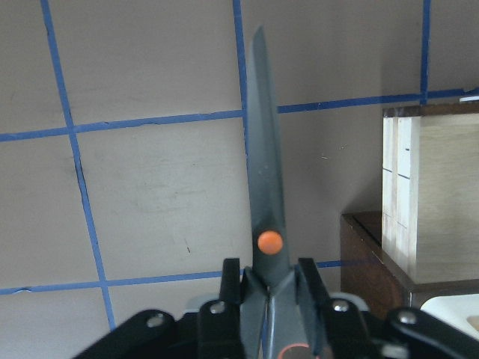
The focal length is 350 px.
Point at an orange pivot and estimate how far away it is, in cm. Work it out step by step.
Position in the image: (270, 241)
Edges: (257, 242), (282, 242)
Apparent size = 282 - 257 = 25 px
True size ≈ 1.0 cm
Distance = focal length × true size / apparent size = 350 × 1.0 / 25 = 14.0 cm
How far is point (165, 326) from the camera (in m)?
0.105
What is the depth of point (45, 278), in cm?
53.0
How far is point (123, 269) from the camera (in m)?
0.527
